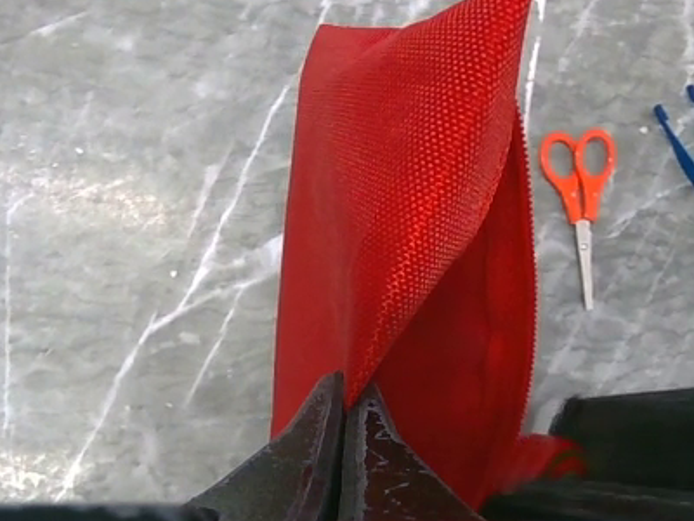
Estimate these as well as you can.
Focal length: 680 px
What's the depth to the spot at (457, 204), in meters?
0.123 meters.
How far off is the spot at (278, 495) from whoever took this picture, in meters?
0.081 meters.
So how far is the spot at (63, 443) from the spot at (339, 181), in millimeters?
209 millimeters.
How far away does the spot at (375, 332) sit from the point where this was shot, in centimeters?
12.3 centimeters.
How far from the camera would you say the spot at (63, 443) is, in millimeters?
289 millimeters.
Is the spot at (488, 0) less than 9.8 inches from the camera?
Yes.
